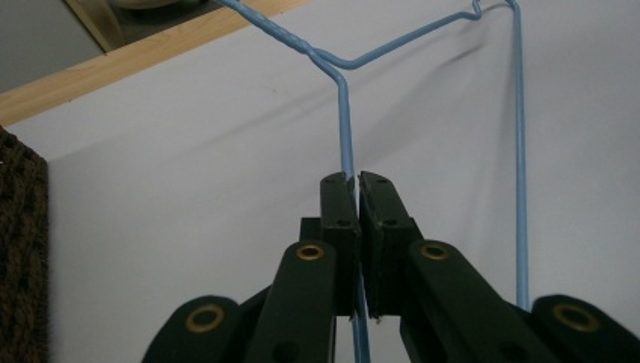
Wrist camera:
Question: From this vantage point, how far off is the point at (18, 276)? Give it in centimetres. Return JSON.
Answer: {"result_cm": 16.3}

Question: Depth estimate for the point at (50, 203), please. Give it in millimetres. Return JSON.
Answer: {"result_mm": 217}

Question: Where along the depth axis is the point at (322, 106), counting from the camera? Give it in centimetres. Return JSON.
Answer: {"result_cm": 23.3}

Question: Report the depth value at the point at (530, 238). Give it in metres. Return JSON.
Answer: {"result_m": 0.162}

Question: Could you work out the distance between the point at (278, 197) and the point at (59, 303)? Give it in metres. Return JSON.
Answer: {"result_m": 0.131}

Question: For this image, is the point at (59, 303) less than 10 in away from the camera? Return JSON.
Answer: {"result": true}

